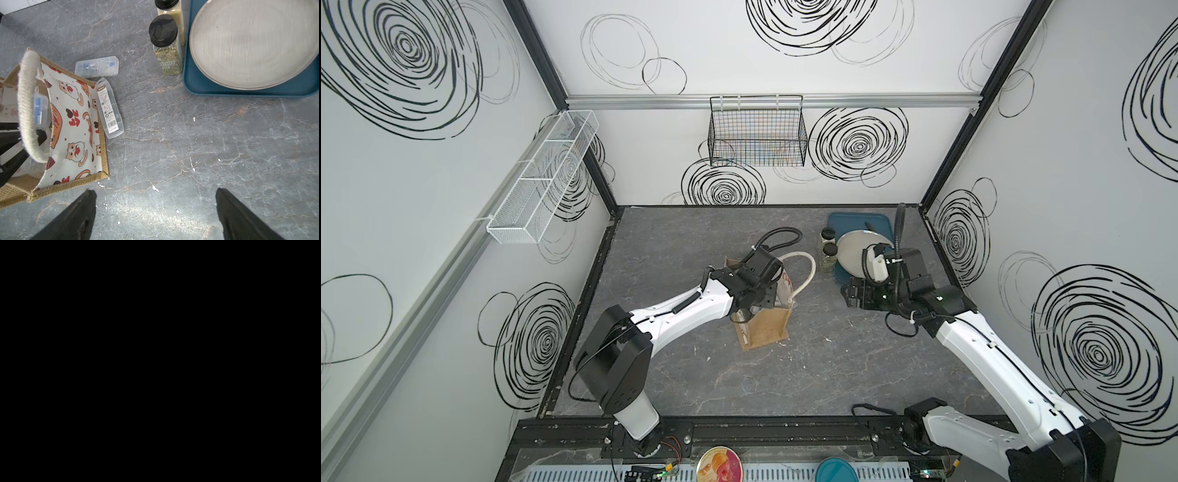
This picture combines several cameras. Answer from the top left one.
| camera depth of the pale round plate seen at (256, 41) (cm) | 24.9 |
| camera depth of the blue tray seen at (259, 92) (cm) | 24.4 |
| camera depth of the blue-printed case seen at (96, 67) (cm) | 33.3 |
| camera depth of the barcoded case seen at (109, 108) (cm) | 30.8 |
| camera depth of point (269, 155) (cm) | 22.7 |
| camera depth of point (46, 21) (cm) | 44.6 |
